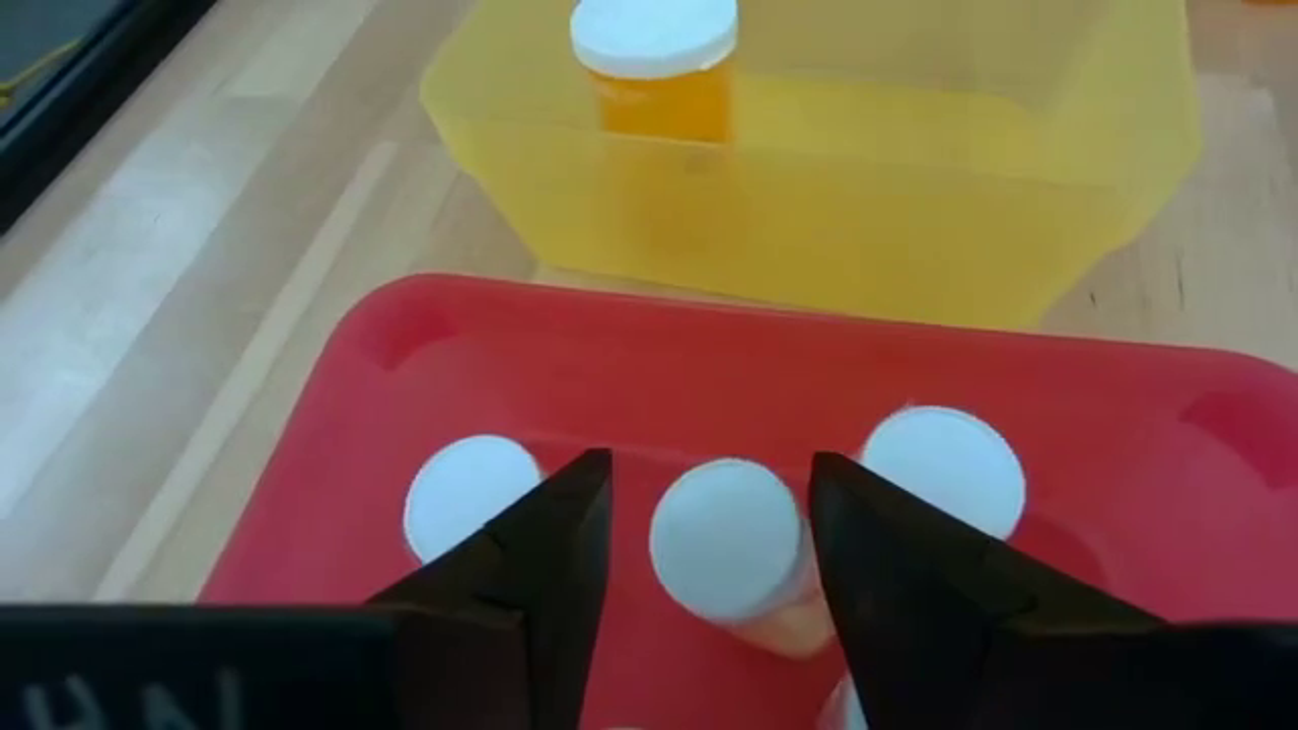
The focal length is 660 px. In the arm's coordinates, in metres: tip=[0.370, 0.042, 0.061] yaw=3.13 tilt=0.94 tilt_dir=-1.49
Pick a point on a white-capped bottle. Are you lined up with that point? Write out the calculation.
White-capped bottle: pixel (725, 538)
Spot straight below the gripper: (715, 488)
Error right in the image: about 0.001 m
Error up in the image: about -0.008 m
Image right, in the arm's axes = (cos(yaw), sin(yaw)) = (cos(3.13), sin(3.13)) = (-1.000, 0.012)
Image up, in the arm's axes = (-sin(yaw), cos(yaw)) = (-0.012, -1.000)
Move = error right * image right + error up * image up = 0.001 * (-1.000, 0.012) + (-0.008) * (-0.012, -1.000) = (-0.001, 0.008) m
Target = tip + move = (0.370, 0.042) + (-0.001, 0.008) = (0.369, 0.050) m
Distance to move = sqrt((-0.001)^2 + 0.008^2) = 0.008 m
Lined up (within 0.02 m)? 0.008 < 0.02, so yes
